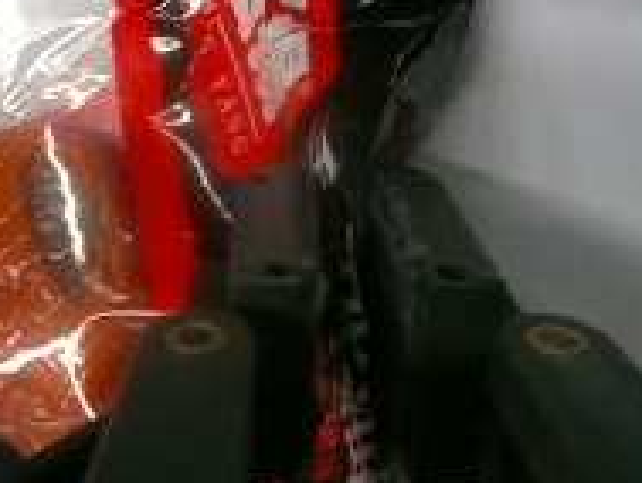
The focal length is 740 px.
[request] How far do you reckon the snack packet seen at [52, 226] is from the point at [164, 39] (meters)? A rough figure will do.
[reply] Around 0.03 m
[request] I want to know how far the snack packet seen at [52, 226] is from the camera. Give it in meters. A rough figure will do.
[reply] Around 0.09 m
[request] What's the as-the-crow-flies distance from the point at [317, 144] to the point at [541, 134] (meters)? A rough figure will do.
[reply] Around 0.04 m
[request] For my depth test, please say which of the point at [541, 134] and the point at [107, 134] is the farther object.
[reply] The point at [541, 134]
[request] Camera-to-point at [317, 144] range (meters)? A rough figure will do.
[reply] Around 0.10 m
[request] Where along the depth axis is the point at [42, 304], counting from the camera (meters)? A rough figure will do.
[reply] Around 0.09 m
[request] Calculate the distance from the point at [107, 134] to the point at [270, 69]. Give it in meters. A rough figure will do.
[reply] Around 0.02 m
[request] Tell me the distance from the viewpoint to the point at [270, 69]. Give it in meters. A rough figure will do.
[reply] Around 0.10 m
